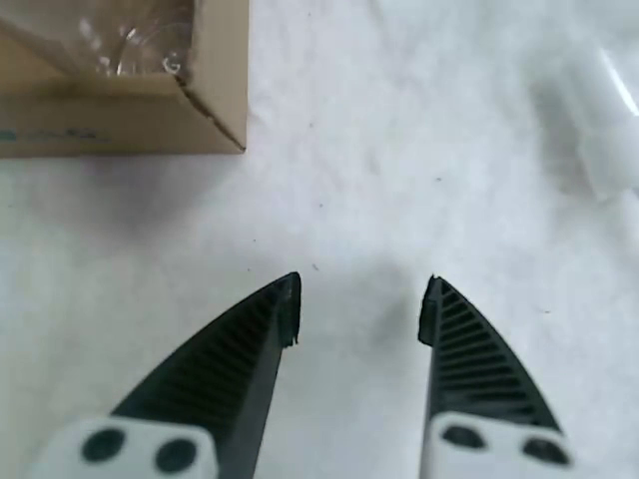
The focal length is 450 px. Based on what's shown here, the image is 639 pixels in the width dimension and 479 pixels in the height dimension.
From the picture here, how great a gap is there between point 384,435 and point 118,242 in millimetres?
122

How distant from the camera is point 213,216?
0.559ft

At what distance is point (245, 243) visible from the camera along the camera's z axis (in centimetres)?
16.8

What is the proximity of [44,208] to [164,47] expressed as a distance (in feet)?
0.255

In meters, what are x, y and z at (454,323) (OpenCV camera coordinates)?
(0.033, 0.022, 0.116)

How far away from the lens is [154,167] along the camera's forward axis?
0.572ft

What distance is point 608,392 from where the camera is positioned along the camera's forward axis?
0.506ft

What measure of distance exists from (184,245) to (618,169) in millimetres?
159

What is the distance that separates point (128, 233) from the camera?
0.173 m

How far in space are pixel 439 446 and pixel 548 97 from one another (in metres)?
0.146

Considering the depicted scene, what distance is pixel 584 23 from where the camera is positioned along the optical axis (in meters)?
0.168

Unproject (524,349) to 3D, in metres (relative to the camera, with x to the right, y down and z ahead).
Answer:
(0.070, 0.039, 0.161)

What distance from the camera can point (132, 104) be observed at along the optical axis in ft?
0.383

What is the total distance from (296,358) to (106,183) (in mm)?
100

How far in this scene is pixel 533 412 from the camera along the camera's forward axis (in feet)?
0.290

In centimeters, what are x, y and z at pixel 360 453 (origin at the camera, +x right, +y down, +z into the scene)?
(1.2, 7.5, 15.9)

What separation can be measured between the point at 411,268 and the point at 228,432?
100mm

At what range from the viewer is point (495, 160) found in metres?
0.169
